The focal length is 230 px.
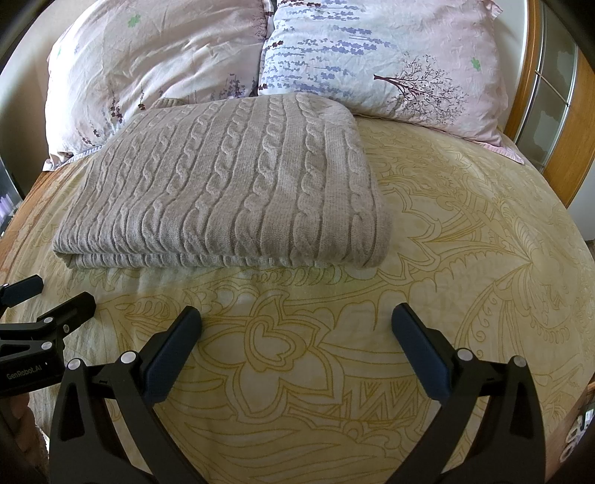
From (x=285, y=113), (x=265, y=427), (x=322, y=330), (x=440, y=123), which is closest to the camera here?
(x=265, y=427)

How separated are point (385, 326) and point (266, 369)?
6.2 cm

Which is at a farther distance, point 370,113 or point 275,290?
point 370,113

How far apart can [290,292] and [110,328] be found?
0.385 ft

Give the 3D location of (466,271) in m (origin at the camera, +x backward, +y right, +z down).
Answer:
(-0.123, 0.114, 0.020)

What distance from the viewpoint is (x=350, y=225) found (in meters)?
0.098

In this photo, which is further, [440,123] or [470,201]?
[440,123]

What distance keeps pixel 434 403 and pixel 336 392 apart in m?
0.052

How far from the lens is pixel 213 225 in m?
0.098

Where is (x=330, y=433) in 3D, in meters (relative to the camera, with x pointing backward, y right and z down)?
(-0.072, 0.014, 0.082)

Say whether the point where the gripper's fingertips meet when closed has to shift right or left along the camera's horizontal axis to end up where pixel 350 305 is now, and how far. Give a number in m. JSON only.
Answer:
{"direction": "right", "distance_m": 0.026}

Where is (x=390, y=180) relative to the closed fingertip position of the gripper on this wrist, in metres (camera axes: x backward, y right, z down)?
(-0.051, 0.079, -0.089)

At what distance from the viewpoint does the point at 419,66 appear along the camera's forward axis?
197mm

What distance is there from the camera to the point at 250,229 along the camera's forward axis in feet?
0.319

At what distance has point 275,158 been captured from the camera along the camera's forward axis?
0.131m

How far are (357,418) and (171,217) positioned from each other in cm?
12.8

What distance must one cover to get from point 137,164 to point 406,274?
200mm

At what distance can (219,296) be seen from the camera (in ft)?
0.383

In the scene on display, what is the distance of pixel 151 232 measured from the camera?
98 mm

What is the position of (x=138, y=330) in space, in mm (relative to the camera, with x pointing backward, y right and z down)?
(-101, -91, 50)

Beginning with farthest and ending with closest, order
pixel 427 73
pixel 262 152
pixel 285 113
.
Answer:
pixel 427 73, pixel 285 113, pixel 262 152

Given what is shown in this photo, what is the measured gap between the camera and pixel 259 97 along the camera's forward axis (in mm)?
192

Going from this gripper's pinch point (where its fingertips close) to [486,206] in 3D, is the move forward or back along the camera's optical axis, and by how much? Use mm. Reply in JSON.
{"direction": "forward", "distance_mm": 37}

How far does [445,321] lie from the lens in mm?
103

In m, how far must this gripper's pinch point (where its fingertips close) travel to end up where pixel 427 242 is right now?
0.096

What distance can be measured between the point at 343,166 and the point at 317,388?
0.385ft

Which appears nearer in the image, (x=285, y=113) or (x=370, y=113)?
(x=285, y=113)
